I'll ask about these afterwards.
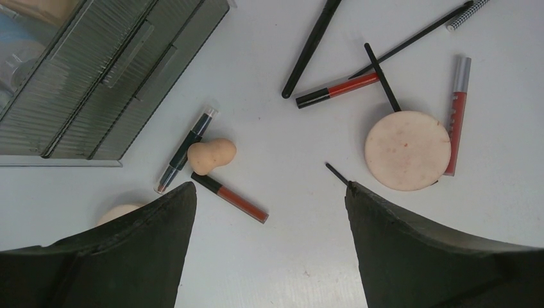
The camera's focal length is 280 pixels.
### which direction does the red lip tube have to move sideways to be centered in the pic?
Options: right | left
left

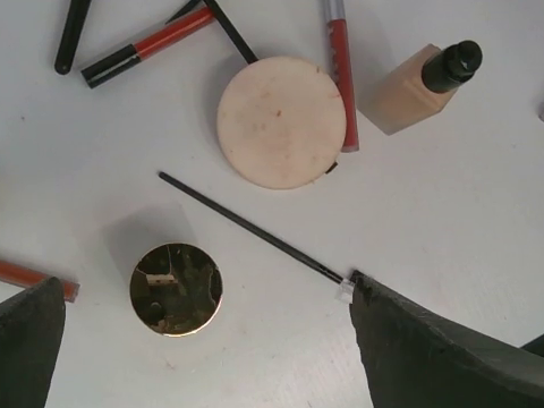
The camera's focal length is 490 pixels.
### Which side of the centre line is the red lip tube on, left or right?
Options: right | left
left

